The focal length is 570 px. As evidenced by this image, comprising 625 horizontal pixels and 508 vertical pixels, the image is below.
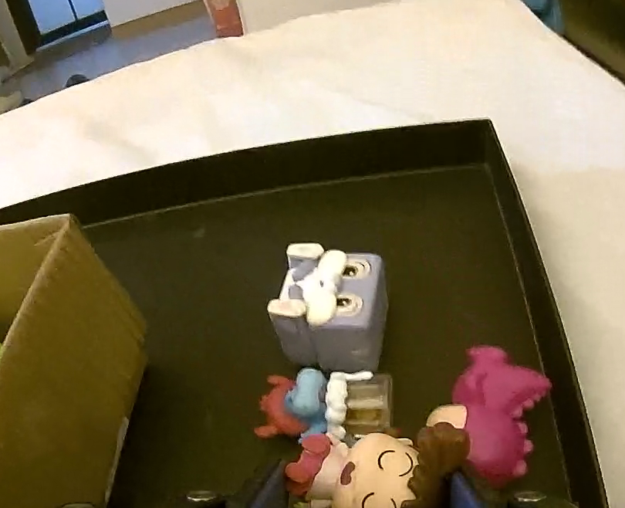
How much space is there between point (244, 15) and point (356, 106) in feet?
4.263

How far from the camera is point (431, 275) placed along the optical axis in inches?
11.69

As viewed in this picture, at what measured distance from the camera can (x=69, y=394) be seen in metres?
0.207

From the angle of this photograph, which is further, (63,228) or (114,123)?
(114,123)

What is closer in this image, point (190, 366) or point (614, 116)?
point (190, 366)

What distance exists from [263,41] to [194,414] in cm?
52.3

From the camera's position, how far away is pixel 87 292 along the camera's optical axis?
22.9 cm

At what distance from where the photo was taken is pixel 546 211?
12.55 inches

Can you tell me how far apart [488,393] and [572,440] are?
0.039m

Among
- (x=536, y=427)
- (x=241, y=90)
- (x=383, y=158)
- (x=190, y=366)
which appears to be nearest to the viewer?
(x=536, y=427)

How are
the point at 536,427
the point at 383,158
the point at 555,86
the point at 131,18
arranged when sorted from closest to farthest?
the point at 536,427, the point at 383,158, the point at 555,86, the point at 131,18

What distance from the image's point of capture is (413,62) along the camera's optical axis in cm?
52.0

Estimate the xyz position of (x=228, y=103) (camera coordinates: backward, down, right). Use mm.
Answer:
(-537, -146, -81)

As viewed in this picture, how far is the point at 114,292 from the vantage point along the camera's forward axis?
0.809ft

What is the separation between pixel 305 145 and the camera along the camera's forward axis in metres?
0.359

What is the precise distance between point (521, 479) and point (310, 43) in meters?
0.539

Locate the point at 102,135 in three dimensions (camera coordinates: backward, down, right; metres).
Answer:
(-0.562, -0.127, -0.219)

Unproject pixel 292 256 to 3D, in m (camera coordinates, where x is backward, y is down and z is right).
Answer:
(-0.271, 0.001, -0.009)

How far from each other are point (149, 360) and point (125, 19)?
290.4 cm

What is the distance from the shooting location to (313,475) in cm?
12.3

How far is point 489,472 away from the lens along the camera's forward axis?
191 millimetres

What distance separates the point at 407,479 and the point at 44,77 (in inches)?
120.42

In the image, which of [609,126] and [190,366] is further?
[609,126]
